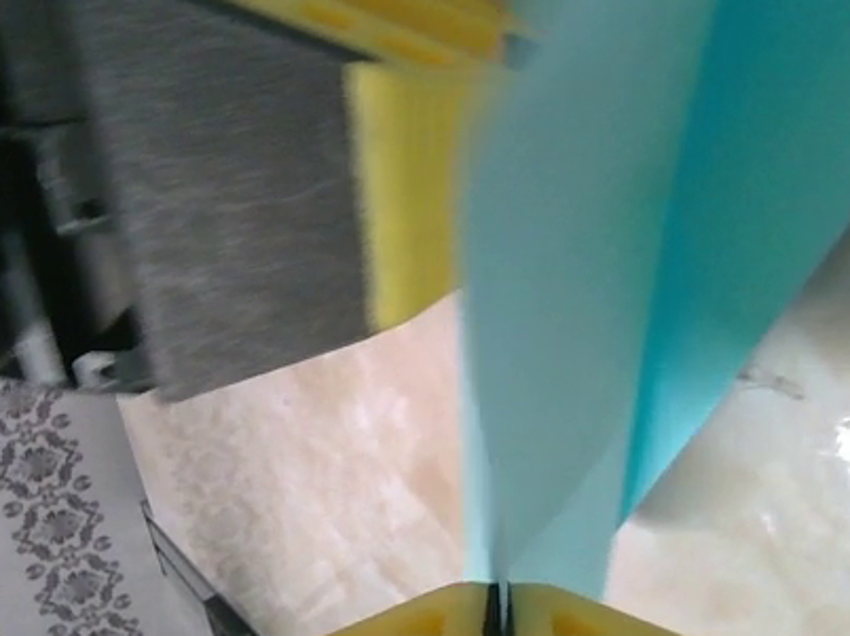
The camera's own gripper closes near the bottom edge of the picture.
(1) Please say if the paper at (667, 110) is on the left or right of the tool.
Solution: Easy: right.
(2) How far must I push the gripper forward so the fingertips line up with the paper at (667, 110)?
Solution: The paper at (667, 110): 52 millimeters.
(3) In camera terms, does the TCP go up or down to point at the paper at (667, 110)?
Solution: That's a move up.
